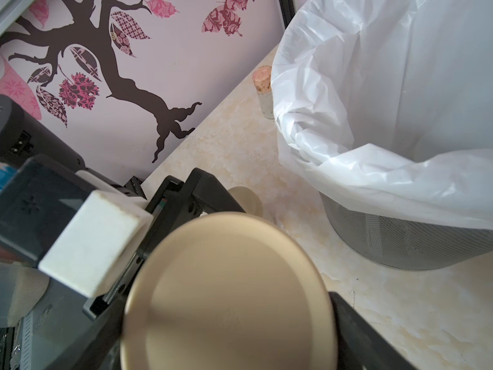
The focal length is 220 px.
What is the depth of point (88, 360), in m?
0.066
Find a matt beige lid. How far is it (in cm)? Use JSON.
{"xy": [229, 315], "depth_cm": 8.1}
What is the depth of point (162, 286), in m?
0.084
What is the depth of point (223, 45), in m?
0.672
